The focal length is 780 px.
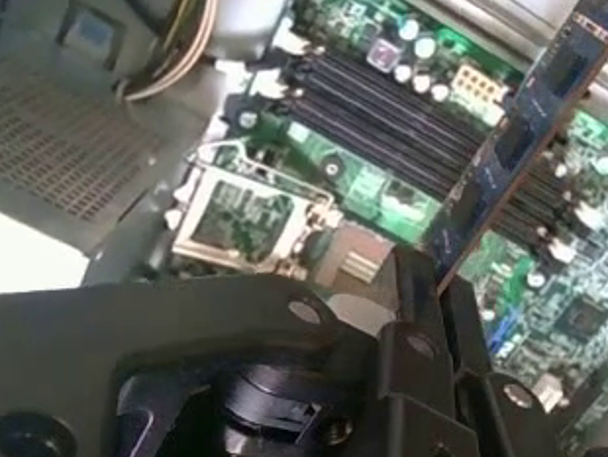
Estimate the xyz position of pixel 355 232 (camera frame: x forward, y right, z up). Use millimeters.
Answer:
(377, 26, -2)

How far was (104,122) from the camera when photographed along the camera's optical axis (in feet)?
1.07

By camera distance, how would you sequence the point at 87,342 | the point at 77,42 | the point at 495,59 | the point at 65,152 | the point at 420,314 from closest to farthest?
the point at 87,342 < the point at 420,314 < the point at 65,152 < the point at 495,59 < the point at 77,42

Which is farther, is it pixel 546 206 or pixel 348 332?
pixel 546 206

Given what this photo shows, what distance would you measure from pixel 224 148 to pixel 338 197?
57 mm

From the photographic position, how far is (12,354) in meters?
0.08

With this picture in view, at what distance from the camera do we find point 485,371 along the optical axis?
0.409 feet

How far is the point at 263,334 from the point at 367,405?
0.02 meters

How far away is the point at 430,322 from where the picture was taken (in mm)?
132

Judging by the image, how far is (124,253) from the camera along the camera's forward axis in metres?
0.31

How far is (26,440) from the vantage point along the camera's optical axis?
0.234 ft

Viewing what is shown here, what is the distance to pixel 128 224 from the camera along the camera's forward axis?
0.28 meters

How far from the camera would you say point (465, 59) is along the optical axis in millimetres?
338

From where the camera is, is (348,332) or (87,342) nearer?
(87,342)

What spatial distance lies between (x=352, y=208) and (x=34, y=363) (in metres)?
0.30

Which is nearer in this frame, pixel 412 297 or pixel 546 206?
pixel 412 297

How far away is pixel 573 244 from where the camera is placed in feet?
1.17

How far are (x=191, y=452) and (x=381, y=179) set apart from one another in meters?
0.27

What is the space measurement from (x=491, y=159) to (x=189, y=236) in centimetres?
23.3

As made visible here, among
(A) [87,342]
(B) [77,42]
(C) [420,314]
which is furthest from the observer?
(B) [77,42]

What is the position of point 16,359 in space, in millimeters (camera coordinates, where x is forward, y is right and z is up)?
(79, -28, -13)

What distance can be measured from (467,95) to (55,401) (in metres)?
0.29

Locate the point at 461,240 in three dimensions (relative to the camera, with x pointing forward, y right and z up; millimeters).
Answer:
(149, 31, -2)
